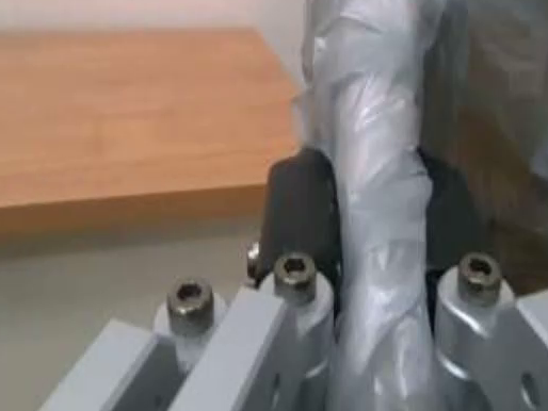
Is it the case that the surface at column 518, row 63 lies farther from the camera than the surface at column 225, row 208?
Answer:
no
hey which is further back, the surface at column 19, row 214 or the surface at column 241, row 161
Answer:
the surface at column 241, row 161
What's the z-distance of the surface at column 157, row 192 from the camera?
Answer:
27.0 cm
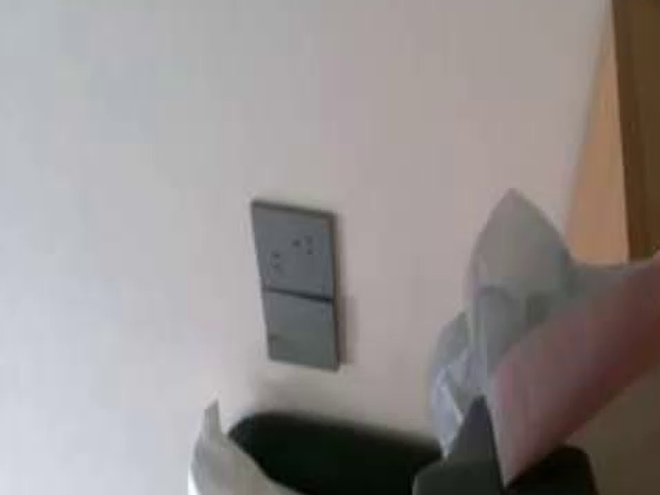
Is it the case that the surface at column 165, row 349 lies farther from the camera than the surface at column 529, row 43?
Answer:
yes
hey which is further back, the surface at column 371, row 248 or the surface at column 371, row 445
Answer:
the surface at column 371, row 445
What's the z-distance of the surface at column 226, row 339 from the camera?
Answer:
85.5 cm
